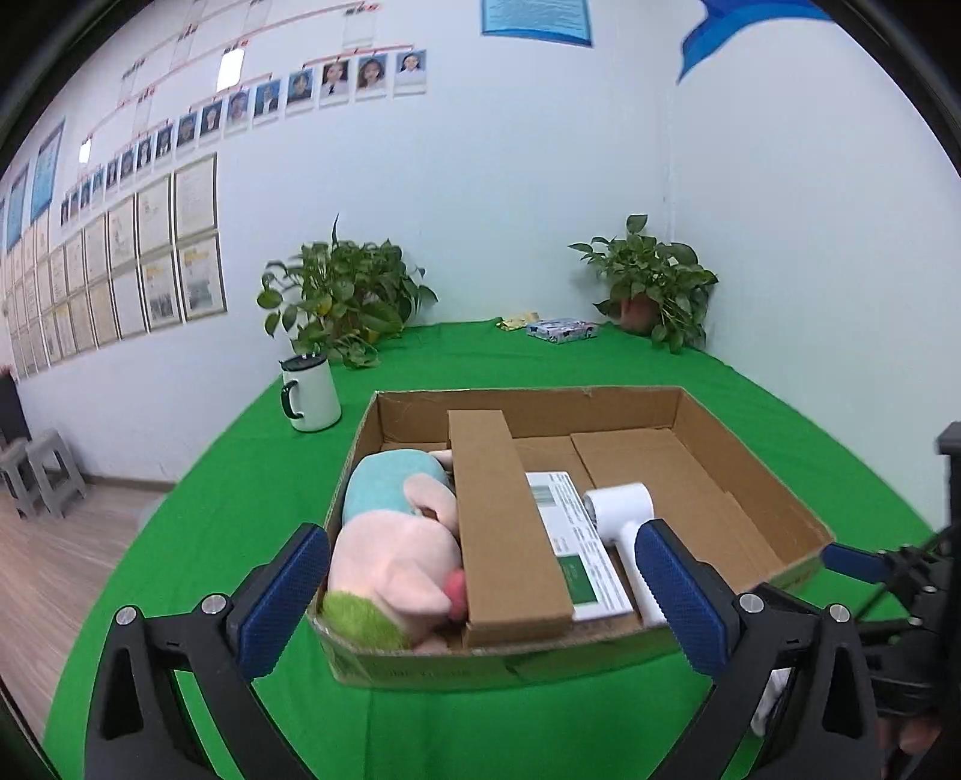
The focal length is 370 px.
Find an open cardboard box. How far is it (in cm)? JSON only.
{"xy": [751, 474], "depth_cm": 34.0}
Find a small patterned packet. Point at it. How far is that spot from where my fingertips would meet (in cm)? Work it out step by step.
Where the fingertips would meet: pixel (481, 513), depth ~ 13.1 cm
Small patterned packet: pixel (561, 330), depth ~ 99.3 cm
Forward = object depth - fingertip depth = 99.3 - 13.1 = 86.2 cm
Right of the fingertips ~ 22.2 cm
Down from the fingertips ~ -27.7 cm
Total distance = sqrt(forward**2 + right**2 + down**2) = sqrt(86.2**2 + 22.2**2 + (-27.7)**2) = 93.2 cm
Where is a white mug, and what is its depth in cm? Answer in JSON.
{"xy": [309, 393], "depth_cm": 52.9}
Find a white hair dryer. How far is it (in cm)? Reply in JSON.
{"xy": [624, 516], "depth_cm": 30.1}
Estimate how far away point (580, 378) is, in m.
0.754
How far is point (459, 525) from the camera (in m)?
0.244
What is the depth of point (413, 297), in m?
1.082
